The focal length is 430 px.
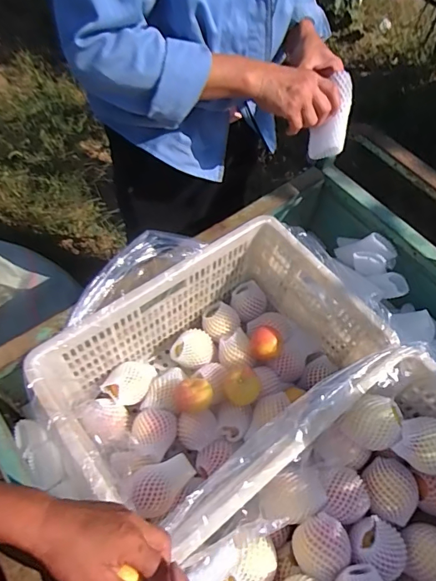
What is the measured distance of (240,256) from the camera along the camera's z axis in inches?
35.55

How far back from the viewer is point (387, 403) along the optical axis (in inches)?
28.51

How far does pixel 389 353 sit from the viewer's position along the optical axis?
2.312 feet

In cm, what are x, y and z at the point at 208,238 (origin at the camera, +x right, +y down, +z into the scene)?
(-1.9, -10.2, 83.6)

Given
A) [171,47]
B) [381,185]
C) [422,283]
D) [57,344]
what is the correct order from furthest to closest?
1. [381,185]
2. [422,283]
3. [57,344]
4. [171,47]

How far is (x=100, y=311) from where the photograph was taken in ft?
2.368

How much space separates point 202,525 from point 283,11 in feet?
2.543

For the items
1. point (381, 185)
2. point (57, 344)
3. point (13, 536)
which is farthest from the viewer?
point (381, 185)

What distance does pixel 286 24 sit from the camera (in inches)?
28.32

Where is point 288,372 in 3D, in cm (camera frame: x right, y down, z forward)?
(14.6, 17.0, 89.2)

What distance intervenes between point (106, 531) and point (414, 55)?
2216 mm

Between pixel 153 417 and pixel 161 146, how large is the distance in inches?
19.87

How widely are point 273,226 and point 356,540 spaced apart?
562mm

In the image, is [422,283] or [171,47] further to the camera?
[422,283]

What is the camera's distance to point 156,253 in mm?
803

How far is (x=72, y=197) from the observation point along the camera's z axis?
5.835ft

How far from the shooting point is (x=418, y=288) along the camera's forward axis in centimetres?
88.9

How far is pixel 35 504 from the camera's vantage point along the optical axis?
14.98 inches

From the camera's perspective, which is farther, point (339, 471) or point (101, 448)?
point (339, 471)

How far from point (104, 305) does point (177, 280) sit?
14.2cm

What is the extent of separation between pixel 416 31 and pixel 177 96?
1757mm

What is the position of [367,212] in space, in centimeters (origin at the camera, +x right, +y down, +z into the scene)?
(31.2, -16.3, 89.8)

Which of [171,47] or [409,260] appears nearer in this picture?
[171,47]
